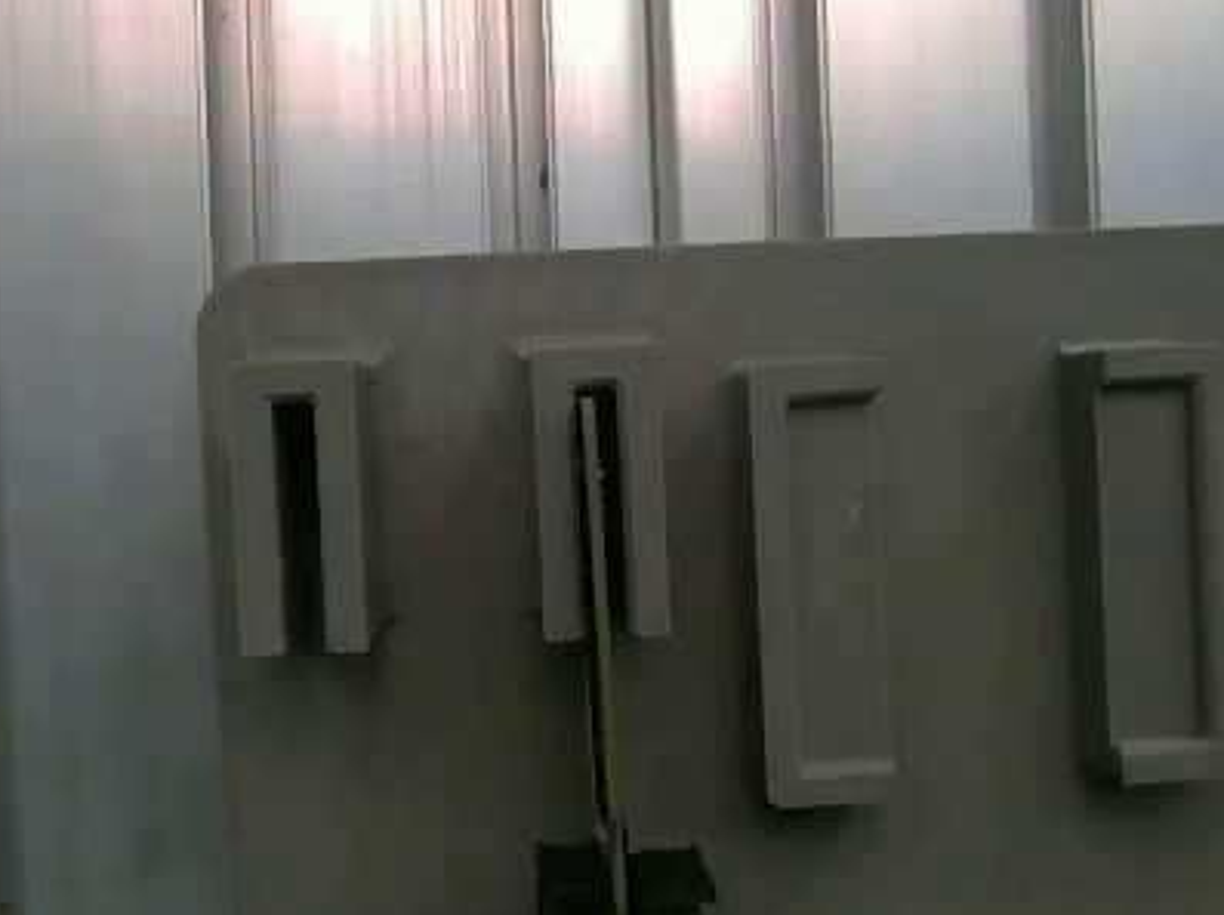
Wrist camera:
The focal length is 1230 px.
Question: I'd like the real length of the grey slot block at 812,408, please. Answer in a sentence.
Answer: The true length of the grey slot block at 812,408, not its pixel size, is 2.3 in.

